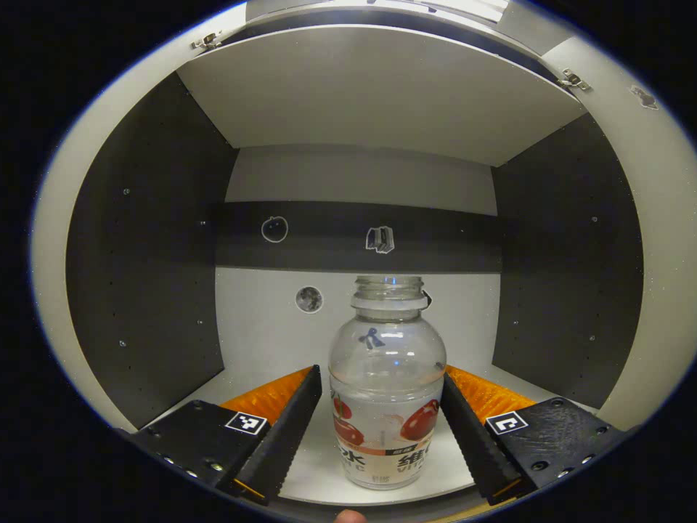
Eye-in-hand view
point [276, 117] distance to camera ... 25.0 centimetres.
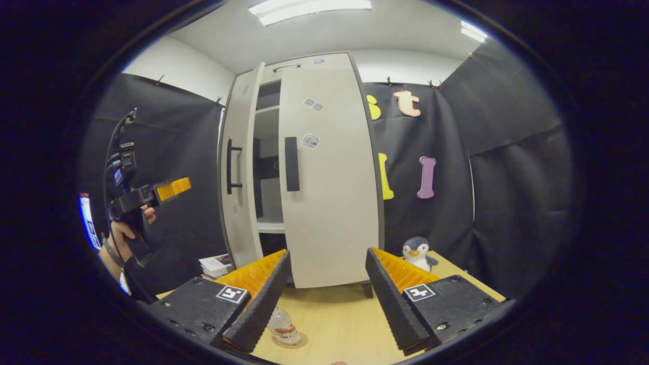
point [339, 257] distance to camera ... 37.1 centimetres.
